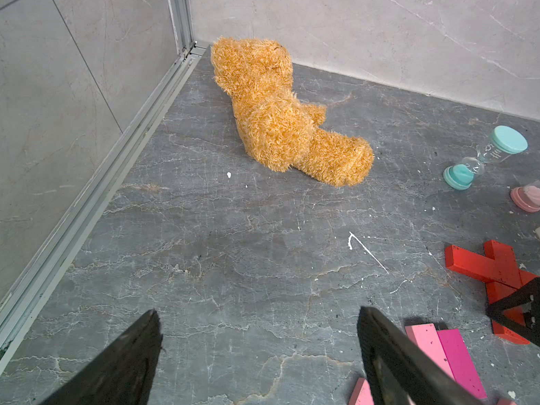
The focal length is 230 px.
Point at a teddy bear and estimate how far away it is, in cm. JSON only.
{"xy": [284, 137], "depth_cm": 21.8}
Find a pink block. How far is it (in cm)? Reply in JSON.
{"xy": [458, 356], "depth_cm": 25.4}
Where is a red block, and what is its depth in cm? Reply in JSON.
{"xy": [499, 291], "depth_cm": 29.5}
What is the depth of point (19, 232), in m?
0.295
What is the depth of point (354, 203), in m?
0.355
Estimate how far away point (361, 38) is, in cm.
48.2
